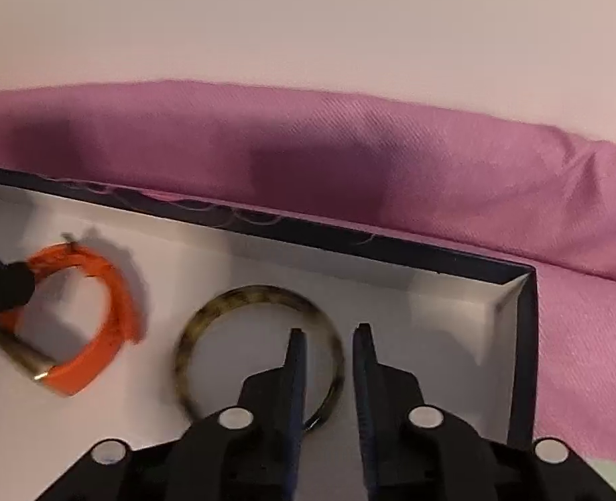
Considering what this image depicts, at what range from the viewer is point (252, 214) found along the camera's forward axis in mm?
146

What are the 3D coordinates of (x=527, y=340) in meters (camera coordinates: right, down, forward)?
(0.070, 0.029, 0.117)

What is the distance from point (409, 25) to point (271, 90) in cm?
7.3

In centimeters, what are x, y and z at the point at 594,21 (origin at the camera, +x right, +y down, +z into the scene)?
(11.7, -9.4, 11.9)

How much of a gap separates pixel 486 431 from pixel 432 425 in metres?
0.068

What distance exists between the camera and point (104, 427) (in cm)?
13.4

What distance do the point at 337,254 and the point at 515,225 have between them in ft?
0.321

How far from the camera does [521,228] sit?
183mm

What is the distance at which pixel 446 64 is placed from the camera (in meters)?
0.161

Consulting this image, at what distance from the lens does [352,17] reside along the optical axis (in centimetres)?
15.5

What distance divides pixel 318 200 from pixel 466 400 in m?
0.119

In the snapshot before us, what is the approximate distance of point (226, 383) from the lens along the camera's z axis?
14.2 centimetres

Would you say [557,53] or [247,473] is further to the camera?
[557,53]

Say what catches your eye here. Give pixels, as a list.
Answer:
- tortoiseshell bangle (218, 312)

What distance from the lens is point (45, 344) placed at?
6.03 inches

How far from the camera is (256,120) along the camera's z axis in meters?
0.188

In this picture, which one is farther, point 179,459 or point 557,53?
point 557,53

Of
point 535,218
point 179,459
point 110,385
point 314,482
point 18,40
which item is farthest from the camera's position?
point 18,40
